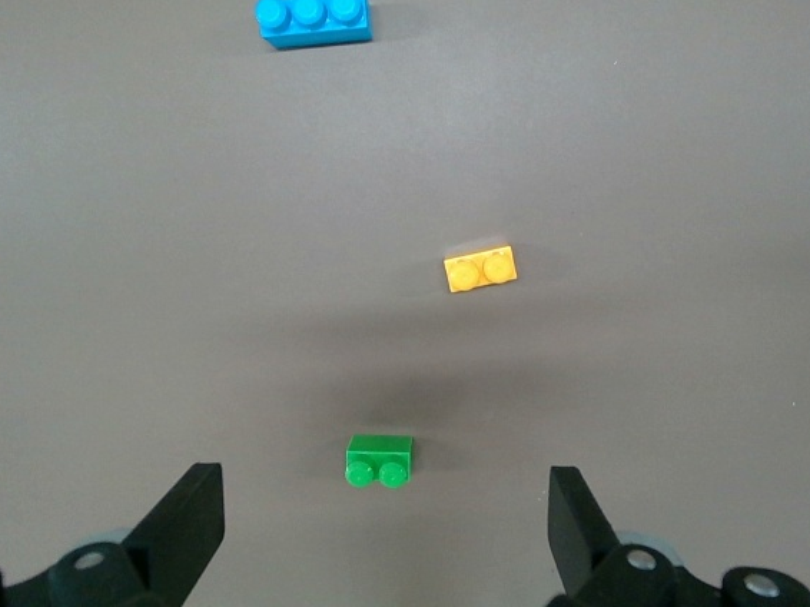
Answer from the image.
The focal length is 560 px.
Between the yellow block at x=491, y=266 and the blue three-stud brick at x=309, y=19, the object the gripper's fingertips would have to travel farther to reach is the blue three-stud brick.
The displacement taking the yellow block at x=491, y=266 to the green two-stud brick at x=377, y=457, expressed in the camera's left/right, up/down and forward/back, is 10.5 centimeters to the left, 18.3 centimeters down and 3.7 centimeters forward.
